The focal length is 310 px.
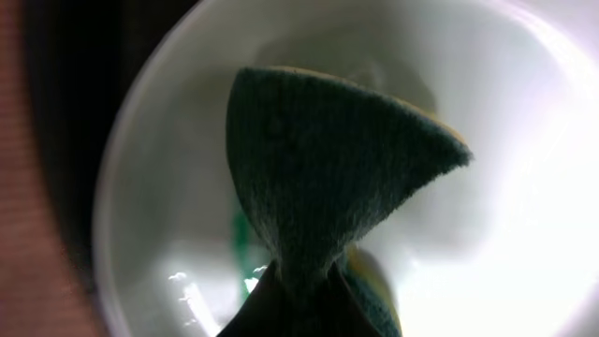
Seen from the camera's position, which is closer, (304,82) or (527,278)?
(304,82)

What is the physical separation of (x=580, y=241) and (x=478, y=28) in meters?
0.088

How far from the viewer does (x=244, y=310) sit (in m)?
0.063

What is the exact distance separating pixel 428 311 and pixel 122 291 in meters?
0.108

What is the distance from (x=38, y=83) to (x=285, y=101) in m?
0.082

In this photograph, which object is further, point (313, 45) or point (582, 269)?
point (582, 269)

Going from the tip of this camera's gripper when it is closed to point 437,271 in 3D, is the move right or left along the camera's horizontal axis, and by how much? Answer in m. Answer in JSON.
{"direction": "right", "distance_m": 0.051}

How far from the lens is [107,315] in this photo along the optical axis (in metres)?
0.102

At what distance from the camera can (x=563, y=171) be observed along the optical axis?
0.351 ft

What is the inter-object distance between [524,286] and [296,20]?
12.6cm

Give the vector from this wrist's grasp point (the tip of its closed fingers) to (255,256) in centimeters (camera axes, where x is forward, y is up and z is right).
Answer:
(0.9, 0.4, -1.5)

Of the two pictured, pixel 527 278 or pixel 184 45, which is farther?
pixel 527 278

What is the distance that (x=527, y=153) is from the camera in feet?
0.344

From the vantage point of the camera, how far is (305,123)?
0.255 feet

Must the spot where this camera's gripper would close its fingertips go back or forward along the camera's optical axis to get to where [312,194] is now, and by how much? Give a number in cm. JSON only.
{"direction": "back", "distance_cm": 2.0}

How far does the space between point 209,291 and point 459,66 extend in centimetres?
11.2

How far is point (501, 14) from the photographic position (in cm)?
9.5

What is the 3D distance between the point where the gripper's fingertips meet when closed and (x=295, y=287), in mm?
21

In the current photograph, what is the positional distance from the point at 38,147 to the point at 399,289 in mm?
134

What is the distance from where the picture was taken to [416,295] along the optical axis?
0.366ft

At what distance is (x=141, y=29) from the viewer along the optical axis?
0.091m

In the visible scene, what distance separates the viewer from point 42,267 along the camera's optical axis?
0.108 meters

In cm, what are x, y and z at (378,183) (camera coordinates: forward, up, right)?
(7.8, -0.4, 2.0)

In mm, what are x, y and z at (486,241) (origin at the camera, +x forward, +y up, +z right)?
(110, -26, 67)

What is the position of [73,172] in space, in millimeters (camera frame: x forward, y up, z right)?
(101, -1, -77)
